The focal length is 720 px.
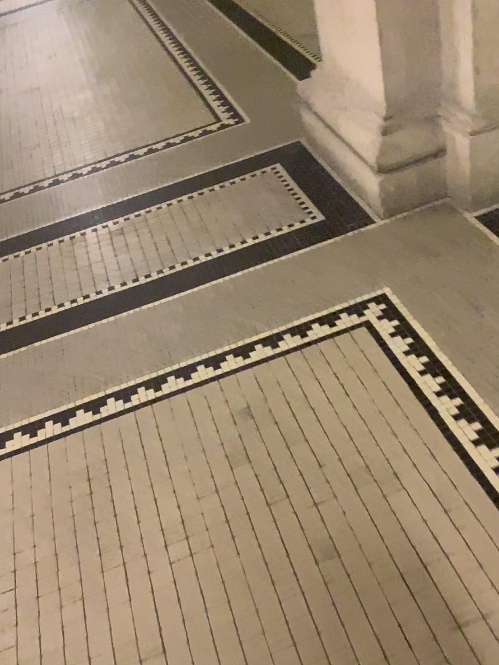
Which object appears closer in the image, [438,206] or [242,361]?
[242,361]

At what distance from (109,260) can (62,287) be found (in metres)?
0.18

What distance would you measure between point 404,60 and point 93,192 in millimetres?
1342

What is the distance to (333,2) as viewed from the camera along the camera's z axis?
85.2 inches

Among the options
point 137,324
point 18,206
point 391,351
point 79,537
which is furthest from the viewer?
point 18,206

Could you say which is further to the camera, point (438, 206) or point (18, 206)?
point (18, 206)

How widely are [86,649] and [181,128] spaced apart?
7.78 feet

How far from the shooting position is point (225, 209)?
2485 mm

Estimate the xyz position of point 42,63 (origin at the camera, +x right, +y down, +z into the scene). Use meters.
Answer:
(-1.25, -1.62, 4.46)

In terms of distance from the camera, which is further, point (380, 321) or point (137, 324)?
point (137, 324)

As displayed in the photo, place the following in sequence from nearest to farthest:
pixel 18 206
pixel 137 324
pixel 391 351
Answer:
pixel 391 351 < pixel 137 324 < pixel 18 206

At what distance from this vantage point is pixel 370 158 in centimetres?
223

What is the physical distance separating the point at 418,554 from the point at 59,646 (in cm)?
68

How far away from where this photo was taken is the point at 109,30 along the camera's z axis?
4771mm

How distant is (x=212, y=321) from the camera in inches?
78.6

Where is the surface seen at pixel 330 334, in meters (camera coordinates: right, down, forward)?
(0.21, 0.01, 1.83)

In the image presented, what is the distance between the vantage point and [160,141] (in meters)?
3.10

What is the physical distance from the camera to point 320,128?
2.45 meters

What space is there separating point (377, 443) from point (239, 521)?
34 cm

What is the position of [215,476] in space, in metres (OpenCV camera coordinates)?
(-0.07, 0.31, 1.55)

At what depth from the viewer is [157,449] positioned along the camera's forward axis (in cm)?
165

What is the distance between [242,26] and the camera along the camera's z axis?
13.5 ft

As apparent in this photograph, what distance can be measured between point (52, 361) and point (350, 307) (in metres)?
0.84
